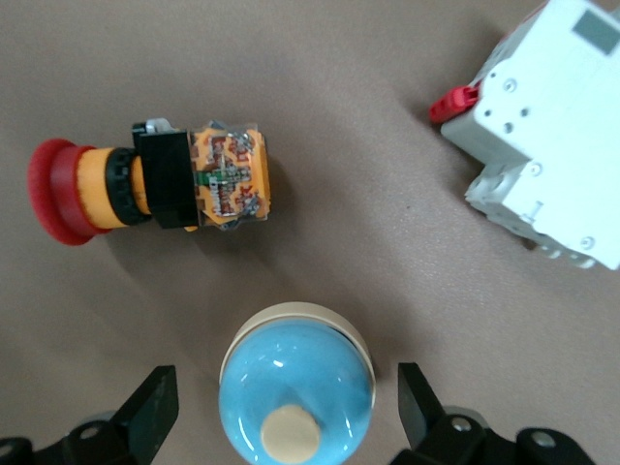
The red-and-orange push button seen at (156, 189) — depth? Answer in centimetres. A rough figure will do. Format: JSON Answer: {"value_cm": 12}
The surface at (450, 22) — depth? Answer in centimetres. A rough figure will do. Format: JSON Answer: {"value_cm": 14}
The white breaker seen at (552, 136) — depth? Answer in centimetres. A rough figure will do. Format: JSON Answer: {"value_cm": 11}
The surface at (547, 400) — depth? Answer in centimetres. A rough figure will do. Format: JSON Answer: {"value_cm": 16}
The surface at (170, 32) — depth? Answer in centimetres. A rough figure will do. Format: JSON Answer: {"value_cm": 15}
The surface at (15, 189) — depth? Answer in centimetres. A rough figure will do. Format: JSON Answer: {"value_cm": 16}
